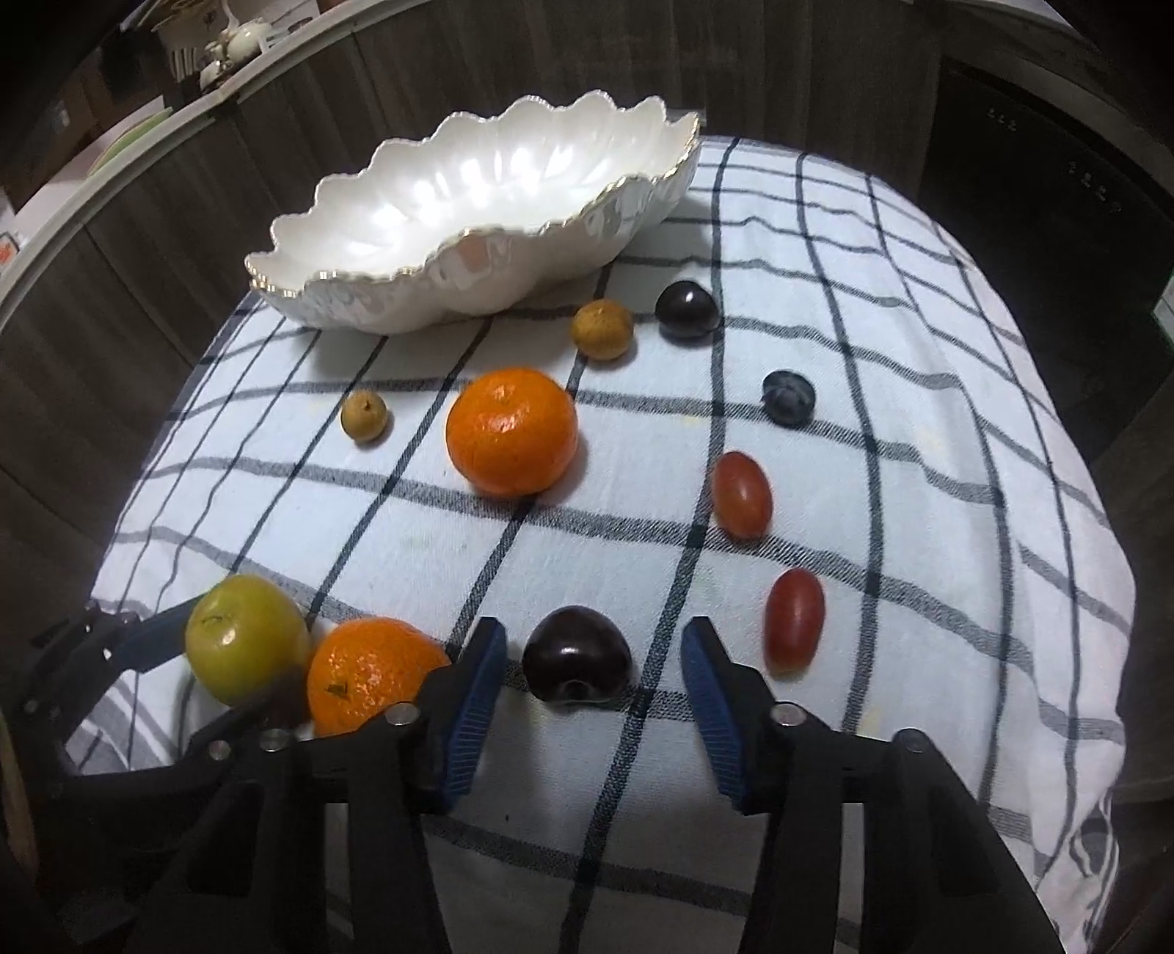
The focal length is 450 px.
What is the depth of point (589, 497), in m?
0.154
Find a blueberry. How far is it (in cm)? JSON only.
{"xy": [789, 395], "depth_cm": 14.9}
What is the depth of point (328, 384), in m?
0.211
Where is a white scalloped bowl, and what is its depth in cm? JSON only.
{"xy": [483, 213], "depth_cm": 26.9}
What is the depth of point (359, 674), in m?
0.099
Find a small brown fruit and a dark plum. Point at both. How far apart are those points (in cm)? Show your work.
Small brown fruit: at (601, 329), depth ~ 16.9 cm
Dark plum: at (577, 657), depth ~ 10.8 cm
Offset in the image plane ~ 10.7 cm
Depth offset = 16.9 - 10.8 = 6.1 cm
Distance = sqrt(offset in the image plane**2 + depth offset**2) = sqrt(10.7**2 + 6.1**2) = 12.3 cm
